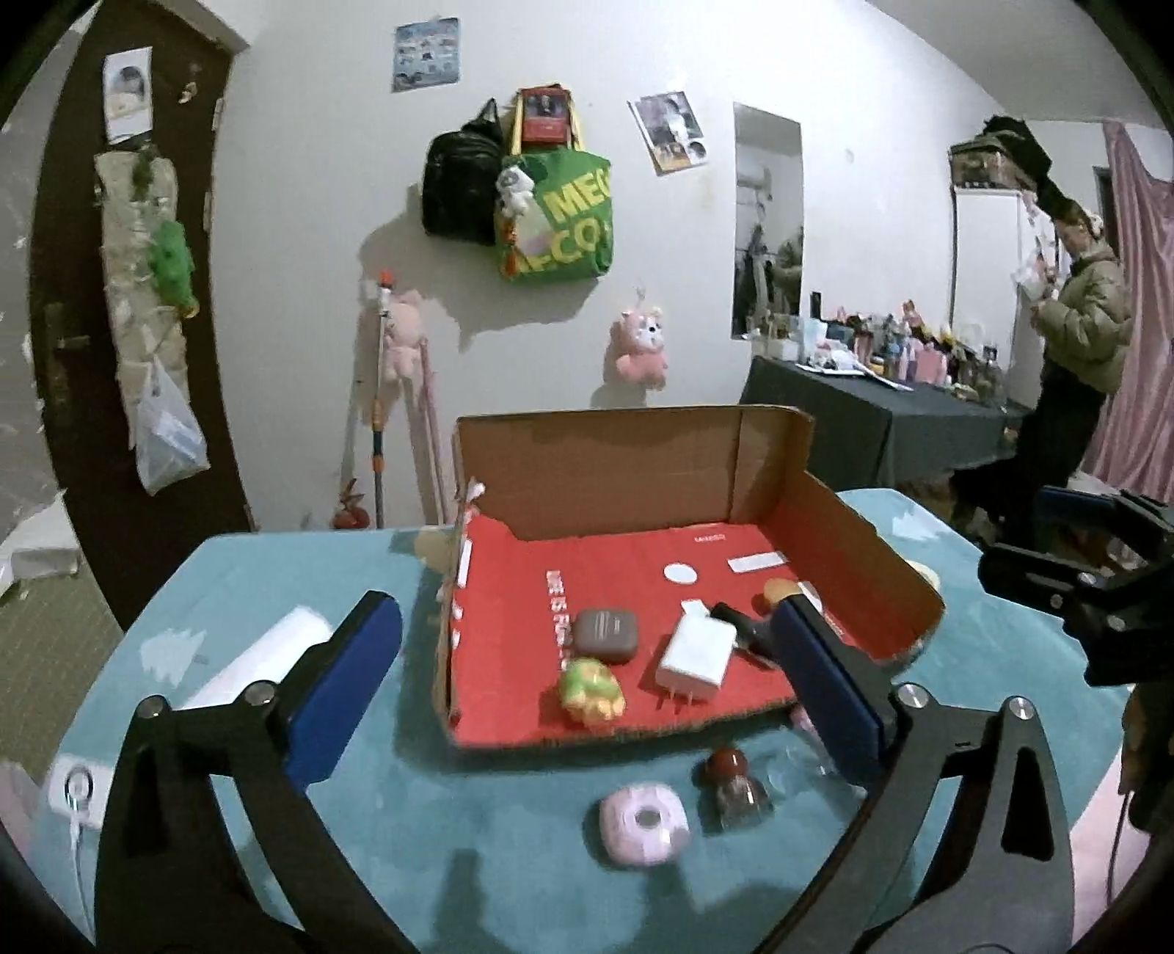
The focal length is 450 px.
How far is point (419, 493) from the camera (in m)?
1.43
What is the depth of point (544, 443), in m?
0.43
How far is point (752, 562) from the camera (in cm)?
42.8
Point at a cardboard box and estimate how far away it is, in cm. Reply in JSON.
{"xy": [624, 470], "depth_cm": 45.1}
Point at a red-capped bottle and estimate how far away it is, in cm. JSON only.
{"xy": [734, 789], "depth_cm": 19.4}
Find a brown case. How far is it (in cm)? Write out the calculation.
Location: (605, 635)
Edges: (570, 634), (638, 638)
Size in pixels = √((638 - 570)² + (638 - 634)²) = 68 px
Physical size ≈ 5.0 cm
Depth = focal length · physical size / size in pixels = 450 · 5.0 / 68 = 33.1 cm
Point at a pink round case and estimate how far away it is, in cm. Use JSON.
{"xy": [645, 822], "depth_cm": 17.9}
